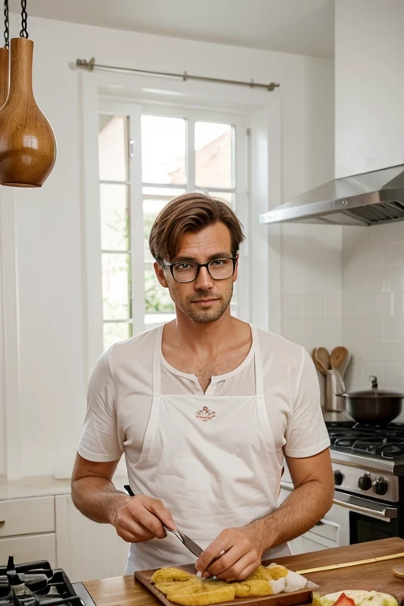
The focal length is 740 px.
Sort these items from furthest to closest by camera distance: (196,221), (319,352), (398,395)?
(319,352)
(398,395)
(196,221)

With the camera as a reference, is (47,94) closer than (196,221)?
No

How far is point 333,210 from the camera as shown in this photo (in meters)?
3.15

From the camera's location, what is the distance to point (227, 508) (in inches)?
71.5

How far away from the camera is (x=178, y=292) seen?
1.89 meters

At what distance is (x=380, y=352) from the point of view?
3.84 metres

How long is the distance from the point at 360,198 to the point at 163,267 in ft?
4.34

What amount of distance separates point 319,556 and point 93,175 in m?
2.36

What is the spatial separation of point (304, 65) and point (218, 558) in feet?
10.5

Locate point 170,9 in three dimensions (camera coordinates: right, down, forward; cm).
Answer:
(-14, -136, 340)

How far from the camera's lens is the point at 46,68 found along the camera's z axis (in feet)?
11.4

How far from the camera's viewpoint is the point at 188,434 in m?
1.85

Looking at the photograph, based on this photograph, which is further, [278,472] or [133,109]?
[133,109]

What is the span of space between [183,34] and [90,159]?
0.81 m

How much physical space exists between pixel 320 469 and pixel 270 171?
2.37 metres

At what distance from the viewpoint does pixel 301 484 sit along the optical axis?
6.31 ft

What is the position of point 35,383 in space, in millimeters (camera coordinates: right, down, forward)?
(-782, 379, 3459)

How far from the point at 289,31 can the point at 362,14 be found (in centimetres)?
39

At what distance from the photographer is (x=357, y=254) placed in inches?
159

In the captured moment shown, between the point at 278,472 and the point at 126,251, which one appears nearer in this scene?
the point at 278,472

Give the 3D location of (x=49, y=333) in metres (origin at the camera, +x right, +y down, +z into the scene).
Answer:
(-0.72, 0.14, 3.49)

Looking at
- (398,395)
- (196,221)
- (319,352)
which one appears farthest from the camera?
(319,352)

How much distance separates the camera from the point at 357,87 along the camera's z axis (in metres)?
3.52
